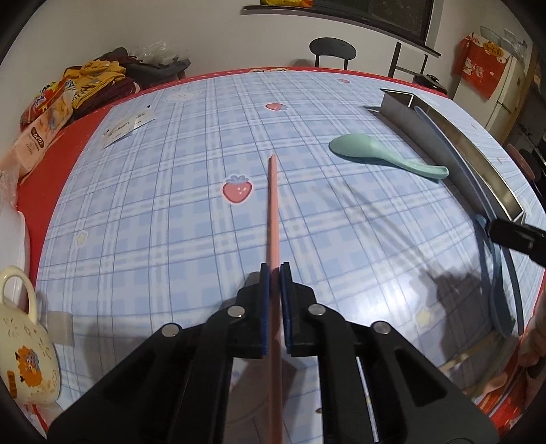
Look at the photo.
- closer to viewer the chair at <332, 49> vs the pink chopstick at <273, 212>: the pink chopstick
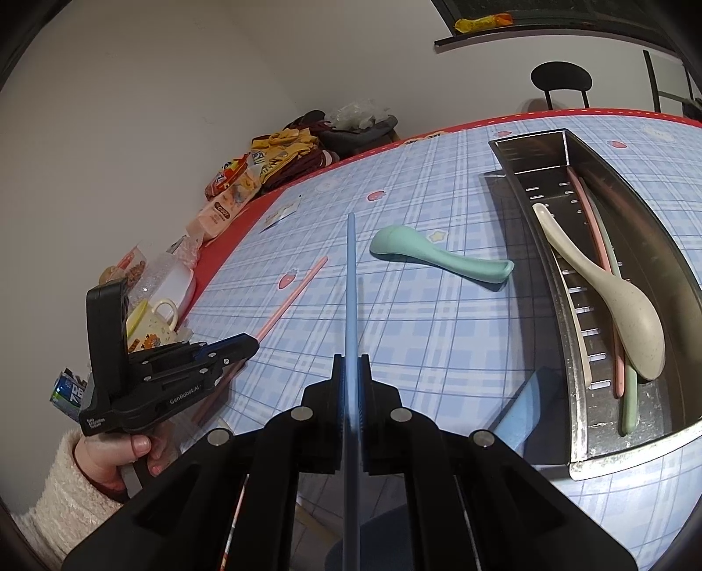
- closer to viewer the metal tray at <547, 262> vs the blue chopstick at <352, 286>: the metal tray
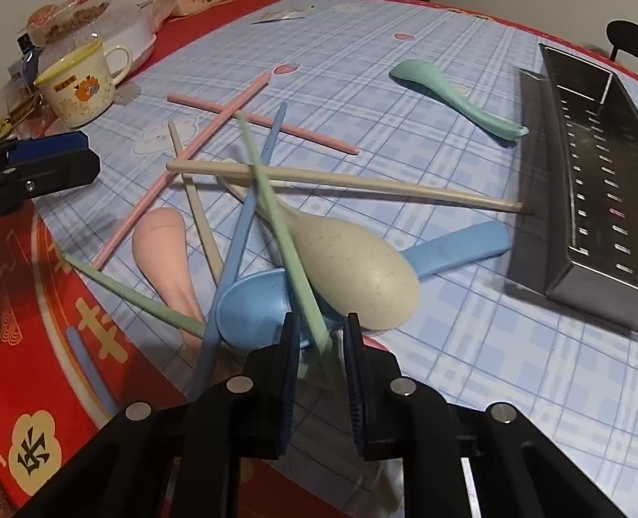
- closer to viewer the green chopstick at <278, 223> vs the spot at pixel <209, 191>: the green chopstick at <278, 223>
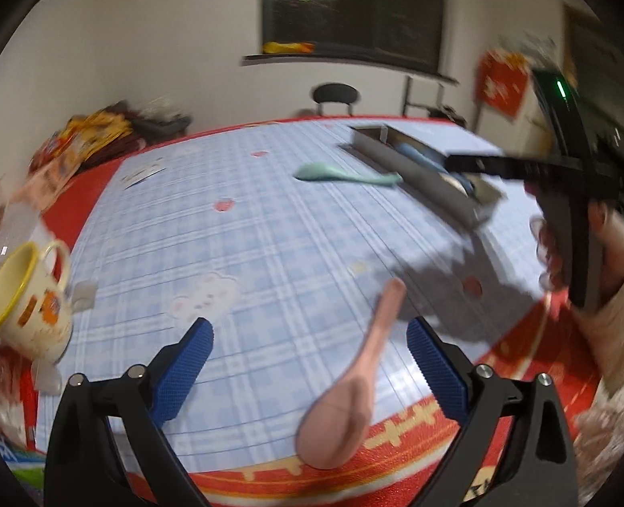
- closer to viewer the metal tray at <424, 176> vs the tablecloth at <271, 244>: the tablecloth
